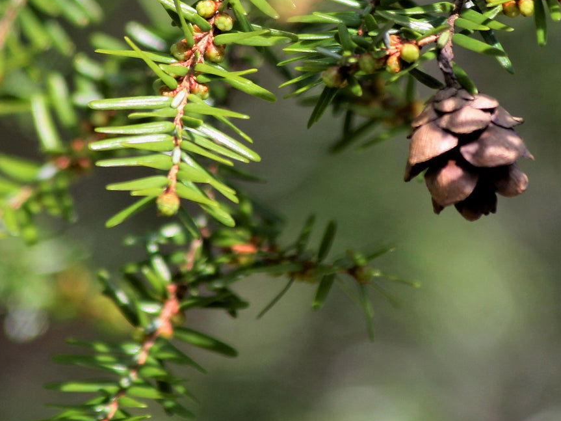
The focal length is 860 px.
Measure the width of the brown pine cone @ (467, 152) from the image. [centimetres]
1.9cm
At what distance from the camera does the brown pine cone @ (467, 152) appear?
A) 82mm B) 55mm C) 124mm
C
